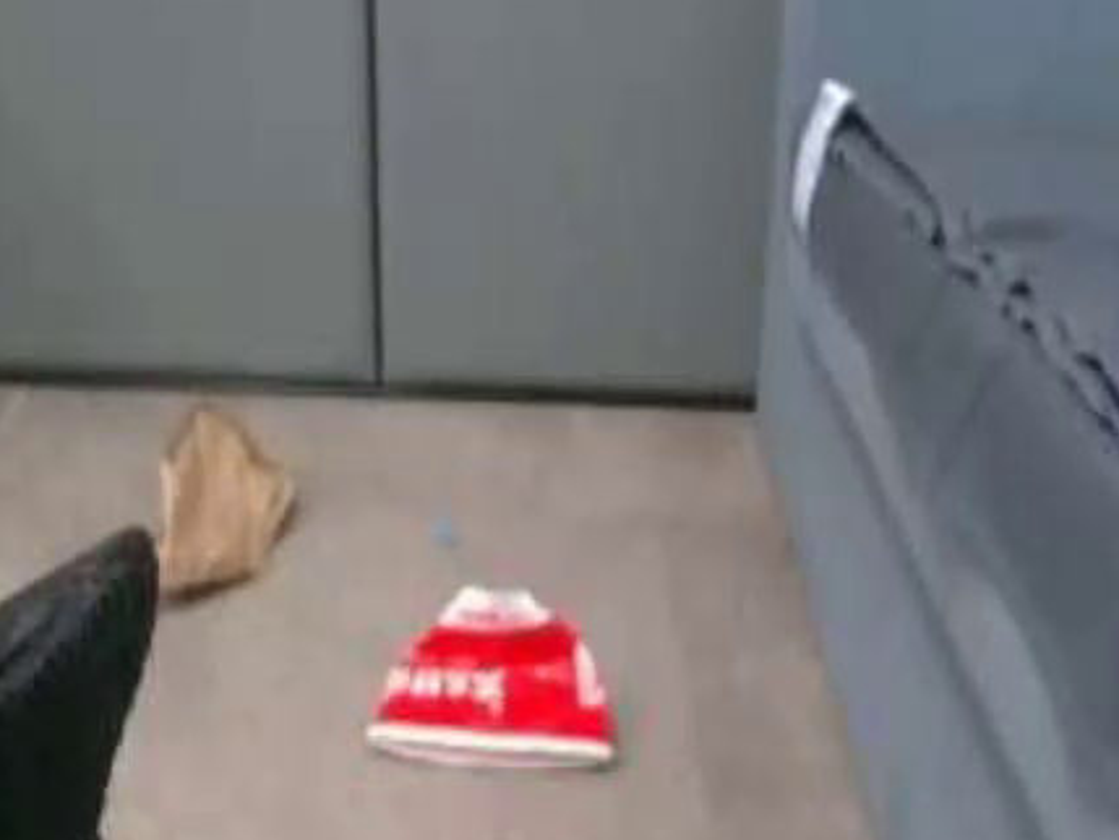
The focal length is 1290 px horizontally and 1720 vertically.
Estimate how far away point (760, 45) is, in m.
1.339
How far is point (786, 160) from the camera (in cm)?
117.3
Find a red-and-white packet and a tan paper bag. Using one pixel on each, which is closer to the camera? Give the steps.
Red-and-white packet: at (496, 684), depth ≈ 92.6 cm
Tan paper bag: at (228, 496), depth ≈ 114.0 cm
Compare the depths: 92.6 < 114.0
Closer: red-and-white packet
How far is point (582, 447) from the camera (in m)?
1.332
